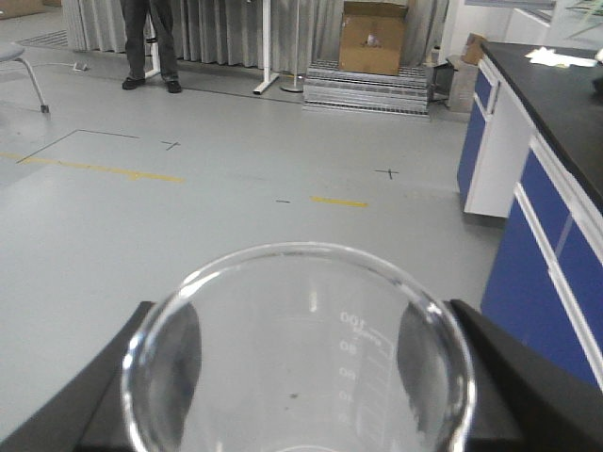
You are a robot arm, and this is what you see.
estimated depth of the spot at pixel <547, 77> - 159 cm
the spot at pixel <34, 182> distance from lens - 234 cm
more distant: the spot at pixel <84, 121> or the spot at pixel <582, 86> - the spot at pixel <84, 121>
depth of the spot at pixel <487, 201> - 208 cm
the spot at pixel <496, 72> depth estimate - 188 cm
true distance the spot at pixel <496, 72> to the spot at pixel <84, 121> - 256 cm
